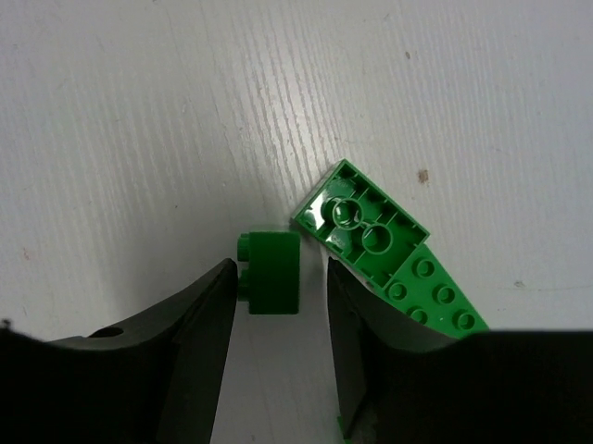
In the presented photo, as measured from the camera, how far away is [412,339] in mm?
71

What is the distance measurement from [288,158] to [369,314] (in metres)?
0.093

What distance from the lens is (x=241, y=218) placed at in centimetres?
16.4

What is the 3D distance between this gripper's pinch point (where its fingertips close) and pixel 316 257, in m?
0.025

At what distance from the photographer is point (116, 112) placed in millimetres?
156

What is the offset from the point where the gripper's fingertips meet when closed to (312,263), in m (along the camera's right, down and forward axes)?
(0.014, 0.000, 0.020)

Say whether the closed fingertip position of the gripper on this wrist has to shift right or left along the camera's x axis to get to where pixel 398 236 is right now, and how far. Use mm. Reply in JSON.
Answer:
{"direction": "right", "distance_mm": 49}

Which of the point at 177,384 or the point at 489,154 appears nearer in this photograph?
the point at 177,384

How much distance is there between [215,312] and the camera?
105mm

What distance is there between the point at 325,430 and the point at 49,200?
0.167 metres

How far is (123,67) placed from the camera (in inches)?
6.07

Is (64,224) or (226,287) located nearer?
(226,287)

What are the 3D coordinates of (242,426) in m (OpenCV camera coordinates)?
(-0.026, 0.096, 0.173)

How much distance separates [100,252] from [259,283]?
7.7 centimetres

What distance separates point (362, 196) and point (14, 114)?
151 millimetres

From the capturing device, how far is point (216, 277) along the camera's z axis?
0.389ft

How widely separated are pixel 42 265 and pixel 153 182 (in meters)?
0.061

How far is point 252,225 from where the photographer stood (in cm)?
16.5

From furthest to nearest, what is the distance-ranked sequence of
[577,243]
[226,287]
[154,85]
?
[577,243] → [154,85] → [226,287]

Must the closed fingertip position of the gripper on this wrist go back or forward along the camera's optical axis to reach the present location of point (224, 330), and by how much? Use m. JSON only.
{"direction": "back", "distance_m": 0.030}

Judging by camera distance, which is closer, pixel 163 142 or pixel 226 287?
pixel 226 287

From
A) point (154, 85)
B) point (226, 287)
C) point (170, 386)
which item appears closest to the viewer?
point (170, 386)

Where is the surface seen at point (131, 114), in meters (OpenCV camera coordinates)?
(-0.072, -0.049, 0.156)

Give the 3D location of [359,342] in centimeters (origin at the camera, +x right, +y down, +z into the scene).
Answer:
(1.2, 2.3, 7.2)

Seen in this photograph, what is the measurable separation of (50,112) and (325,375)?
0.171 meters

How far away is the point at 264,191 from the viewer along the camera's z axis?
16.4cm

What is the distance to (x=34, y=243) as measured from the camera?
0.157 meters
